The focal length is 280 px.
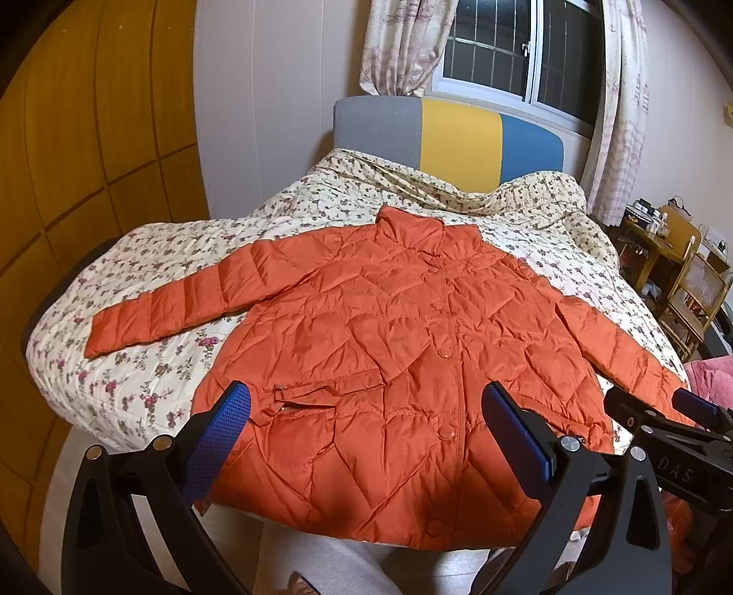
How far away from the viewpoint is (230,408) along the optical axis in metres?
0.091

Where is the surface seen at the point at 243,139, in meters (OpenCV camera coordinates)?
(-0.739, -1.015, 1.374)

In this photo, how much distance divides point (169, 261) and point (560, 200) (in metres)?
1.541

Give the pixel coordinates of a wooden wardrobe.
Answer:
[83,137]

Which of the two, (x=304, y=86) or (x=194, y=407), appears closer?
(x=194, y=407)

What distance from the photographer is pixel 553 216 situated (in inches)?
42.40

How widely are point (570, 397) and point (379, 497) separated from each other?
271 millimetres

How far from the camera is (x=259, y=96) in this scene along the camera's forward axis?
47.03 inches

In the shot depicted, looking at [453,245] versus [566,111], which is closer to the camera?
[453,245]

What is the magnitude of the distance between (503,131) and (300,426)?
4.591ft

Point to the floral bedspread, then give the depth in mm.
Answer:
[151,371], 313 mm

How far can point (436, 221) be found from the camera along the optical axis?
56.3cm

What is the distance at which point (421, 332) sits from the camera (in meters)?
0.355

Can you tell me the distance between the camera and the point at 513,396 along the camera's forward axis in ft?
0.954

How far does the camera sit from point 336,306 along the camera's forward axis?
387 millimetres

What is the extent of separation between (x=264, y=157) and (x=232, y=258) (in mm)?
1333

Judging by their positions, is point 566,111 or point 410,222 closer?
point 410,222

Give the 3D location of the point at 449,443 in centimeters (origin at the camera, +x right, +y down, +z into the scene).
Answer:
(8.2, 13.5, 24.8)

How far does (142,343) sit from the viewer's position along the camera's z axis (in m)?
0.350

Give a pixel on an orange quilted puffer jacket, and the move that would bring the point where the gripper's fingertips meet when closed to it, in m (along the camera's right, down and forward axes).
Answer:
[394, 348], offset (0.034, 0.015, 0.205)
